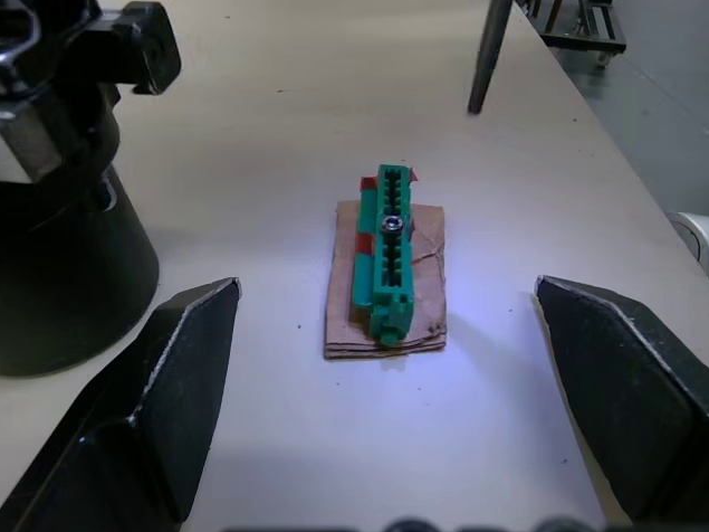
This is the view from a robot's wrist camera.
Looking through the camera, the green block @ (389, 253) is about 10.1 centimetres away.
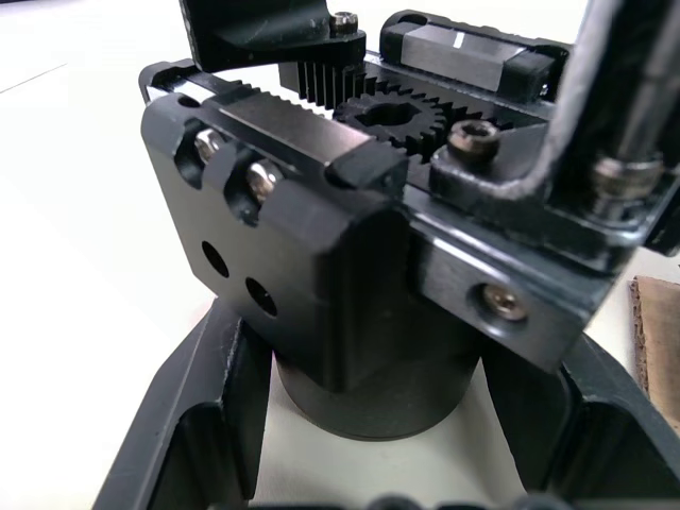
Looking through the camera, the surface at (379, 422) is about 7.7 centimetres away.
